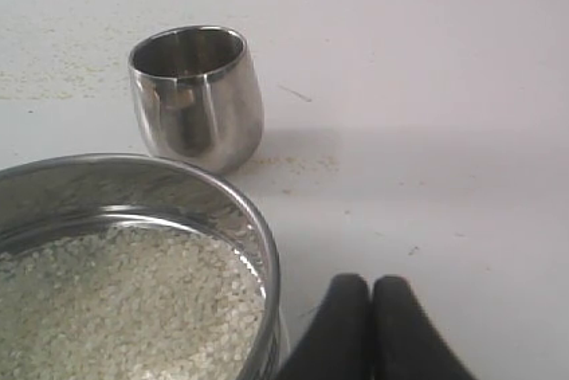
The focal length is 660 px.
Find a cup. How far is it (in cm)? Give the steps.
Pixel: (197, 97)
Edge pixels: (137, 115), (260, 87)
Size in the image = √((260 − 137)² + (115 − 87)²) = 126 px
True size ≈ 7.2 cm
Depth = focal length × true size / size in the image = 660 × 7.2 / 126 = 37.7 cm
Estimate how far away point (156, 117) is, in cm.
36.9
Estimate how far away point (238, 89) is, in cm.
37.7
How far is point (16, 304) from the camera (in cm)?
31.1
